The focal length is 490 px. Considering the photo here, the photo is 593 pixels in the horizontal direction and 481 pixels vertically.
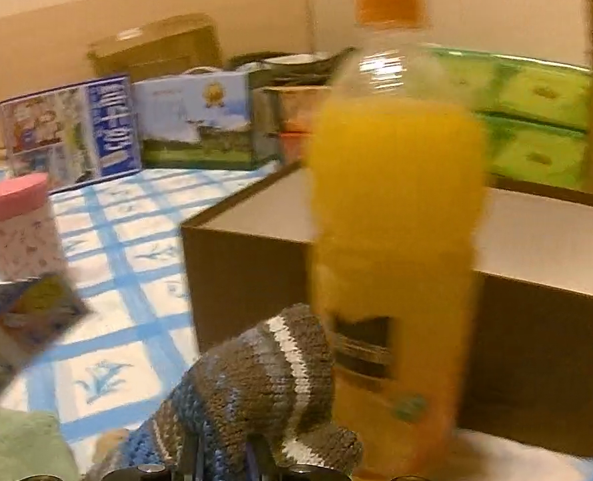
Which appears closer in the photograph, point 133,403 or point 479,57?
point 133,403

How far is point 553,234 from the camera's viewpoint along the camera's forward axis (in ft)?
1.542

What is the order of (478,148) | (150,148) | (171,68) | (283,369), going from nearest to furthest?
1. (283,369)
2. (478,148)
3. (150,148)
4. (171,68)

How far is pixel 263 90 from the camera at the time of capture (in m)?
0.943

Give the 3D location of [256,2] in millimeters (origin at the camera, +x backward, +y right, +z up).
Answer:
(-1826, -126, 954)

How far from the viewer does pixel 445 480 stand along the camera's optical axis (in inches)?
10.91

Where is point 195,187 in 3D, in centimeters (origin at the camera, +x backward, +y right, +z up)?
(-89.7, -18.0, 9.9)

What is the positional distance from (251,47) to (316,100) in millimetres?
1123

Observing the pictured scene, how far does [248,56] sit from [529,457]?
176.3cm

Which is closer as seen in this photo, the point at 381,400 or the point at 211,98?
the point at 381,400

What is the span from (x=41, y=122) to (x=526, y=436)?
3.209ft

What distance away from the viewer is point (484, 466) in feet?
0.937

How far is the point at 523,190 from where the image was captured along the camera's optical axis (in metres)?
0.472

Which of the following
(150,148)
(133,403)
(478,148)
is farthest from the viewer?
(150,148)

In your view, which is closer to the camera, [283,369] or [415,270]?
[283,369]

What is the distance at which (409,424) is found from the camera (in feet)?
0.781

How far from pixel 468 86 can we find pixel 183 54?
117.0 centimetres

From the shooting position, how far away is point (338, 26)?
1.805 metres

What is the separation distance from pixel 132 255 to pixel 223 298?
0.949ft

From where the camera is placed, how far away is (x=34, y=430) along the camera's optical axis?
10.68 inches

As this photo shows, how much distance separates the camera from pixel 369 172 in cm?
20.6

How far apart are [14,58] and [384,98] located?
170.6cm

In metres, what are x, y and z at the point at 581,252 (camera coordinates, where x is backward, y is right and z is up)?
(-0.460, 0.297, 0.000)
